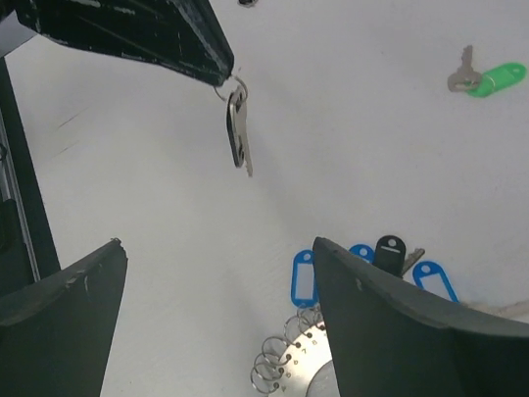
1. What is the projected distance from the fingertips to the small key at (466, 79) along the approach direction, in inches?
8.7 in from the fingertips.
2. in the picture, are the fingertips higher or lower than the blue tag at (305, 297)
In the picture, the fingertips appear higher than the blue tag at (305, 297).
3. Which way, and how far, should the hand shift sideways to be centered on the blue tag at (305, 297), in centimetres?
Probably 6.7 cm to the right.
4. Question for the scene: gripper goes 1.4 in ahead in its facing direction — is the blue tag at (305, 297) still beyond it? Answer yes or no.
Yes
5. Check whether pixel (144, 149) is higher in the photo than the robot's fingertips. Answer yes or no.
Yes.
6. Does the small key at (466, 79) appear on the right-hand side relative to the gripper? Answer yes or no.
Yes
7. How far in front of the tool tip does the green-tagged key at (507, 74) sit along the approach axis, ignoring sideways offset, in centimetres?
About 21.2 cm, forward only.
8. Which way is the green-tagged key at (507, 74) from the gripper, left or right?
The green-tagged key at (507, 74)? right.
